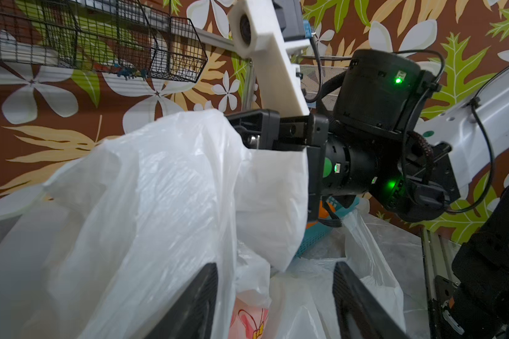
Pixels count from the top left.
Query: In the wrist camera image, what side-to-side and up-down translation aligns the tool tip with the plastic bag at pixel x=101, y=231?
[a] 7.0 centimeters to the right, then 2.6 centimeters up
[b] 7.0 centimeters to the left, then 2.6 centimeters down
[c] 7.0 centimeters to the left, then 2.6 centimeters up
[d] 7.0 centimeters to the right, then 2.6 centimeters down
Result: c
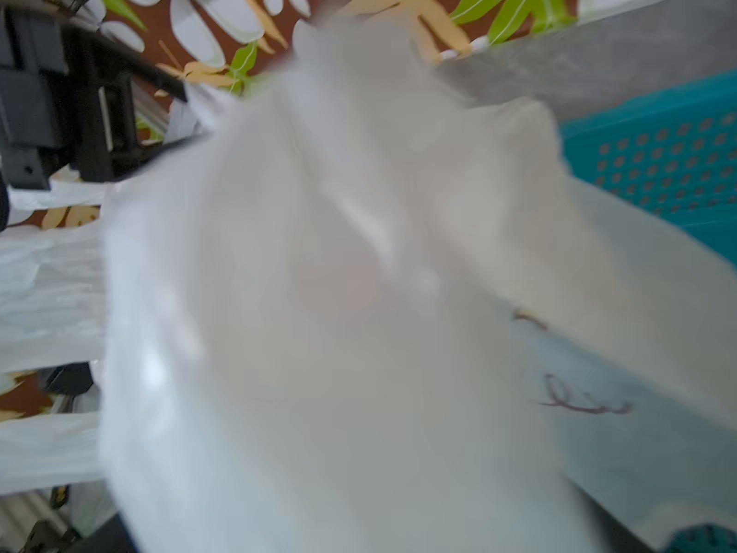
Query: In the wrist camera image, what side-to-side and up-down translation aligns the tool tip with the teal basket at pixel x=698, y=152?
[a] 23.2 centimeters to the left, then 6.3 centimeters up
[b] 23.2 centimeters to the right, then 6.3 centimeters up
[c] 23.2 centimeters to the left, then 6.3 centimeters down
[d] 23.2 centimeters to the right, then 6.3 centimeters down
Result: b
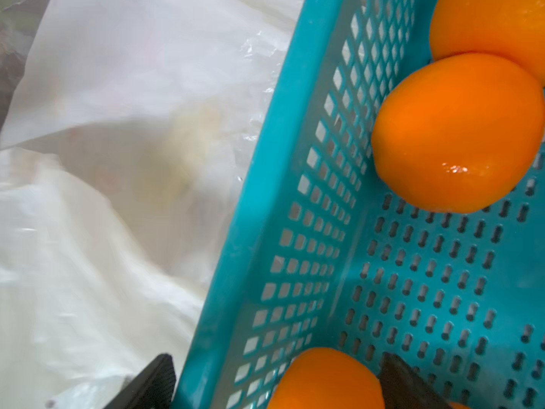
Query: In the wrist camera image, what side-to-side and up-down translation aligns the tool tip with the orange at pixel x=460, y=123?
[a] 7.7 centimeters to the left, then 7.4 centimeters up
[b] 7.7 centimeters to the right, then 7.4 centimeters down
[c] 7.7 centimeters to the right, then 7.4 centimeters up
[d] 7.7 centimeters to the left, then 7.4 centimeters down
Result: c
